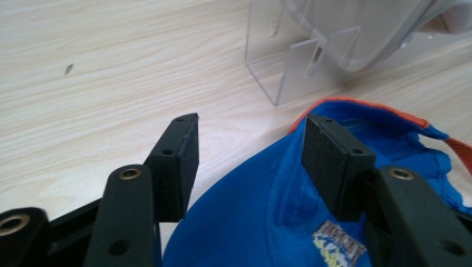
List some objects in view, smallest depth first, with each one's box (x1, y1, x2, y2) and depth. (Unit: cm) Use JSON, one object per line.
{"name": "blue cap", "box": [163, 98, 471, 267], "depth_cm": 14.9}
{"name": "clear acrylic stand", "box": [246, 0, 472, 106], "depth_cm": 18.0}

